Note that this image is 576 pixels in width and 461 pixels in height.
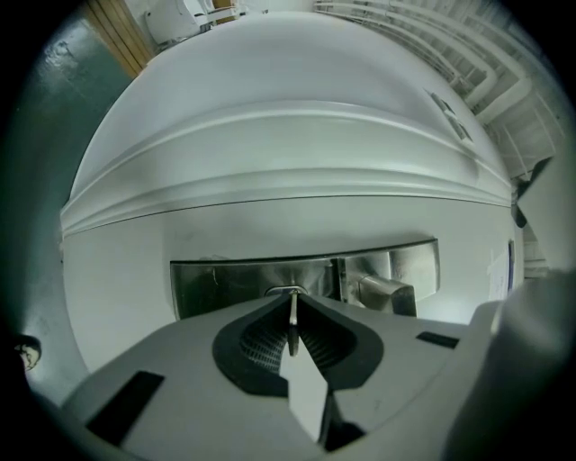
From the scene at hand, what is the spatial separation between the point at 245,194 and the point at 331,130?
0.115 meters

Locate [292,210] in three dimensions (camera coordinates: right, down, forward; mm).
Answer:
(1, -18, 132)

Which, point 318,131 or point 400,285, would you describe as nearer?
point 400,285

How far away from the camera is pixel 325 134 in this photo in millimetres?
125

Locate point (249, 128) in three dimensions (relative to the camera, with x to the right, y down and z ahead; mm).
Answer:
(-44, -108, 124)

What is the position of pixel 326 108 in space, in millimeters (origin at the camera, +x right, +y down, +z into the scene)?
(40, -135, 121)

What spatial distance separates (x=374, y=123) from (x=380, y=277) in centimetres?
17.1

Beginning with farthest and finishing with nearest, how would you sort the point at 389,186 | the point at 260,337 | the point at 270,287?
1. the point at 389,186
2. the point at 270,287
3. the point at 260,337

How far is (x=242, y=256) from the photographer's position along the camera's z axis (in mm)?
121

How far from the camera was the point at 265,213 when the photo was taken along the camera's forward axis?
5.15 inches

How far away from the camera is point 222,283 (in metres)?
0.114

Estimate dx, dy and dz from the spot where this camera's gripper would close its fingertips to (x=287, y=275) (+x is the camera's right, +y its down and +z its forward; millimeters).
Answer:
(-11, -12, 4)

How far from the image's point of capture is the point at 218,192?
0.434 feet

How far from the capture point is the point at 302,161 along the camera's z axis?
0.428ft

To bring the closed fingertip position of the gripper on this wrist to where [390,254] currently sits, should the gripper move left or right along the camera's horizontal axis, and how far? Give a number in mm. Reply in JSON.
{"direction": "right", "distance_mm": 89}

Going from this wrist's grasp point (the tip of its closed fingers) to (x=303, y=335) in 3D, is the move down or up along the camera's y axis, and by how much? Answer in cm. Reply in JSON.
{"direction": "down", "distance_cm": 3.2}

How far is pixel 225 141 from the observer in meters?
0.125

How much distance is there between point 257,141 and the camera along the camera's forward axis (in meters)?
0.126

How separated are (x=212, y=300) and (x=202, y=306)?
0.050 feet

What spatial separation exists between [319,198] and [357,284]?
8.9 cm

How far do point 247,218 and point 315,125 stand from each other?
0.399 ft

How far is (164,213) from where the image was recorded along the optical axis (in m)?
0.130

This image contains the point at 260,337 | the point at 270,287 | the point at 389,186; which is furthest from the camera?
the point at 389,186

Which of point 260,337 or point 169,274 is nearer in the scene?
point 260,337

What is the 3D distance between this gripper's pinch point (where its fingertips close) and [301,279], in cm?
1.0

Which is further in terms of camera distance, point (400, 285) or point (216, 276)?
point (216, 276)

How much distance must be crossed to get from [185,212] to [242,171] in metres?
0.080
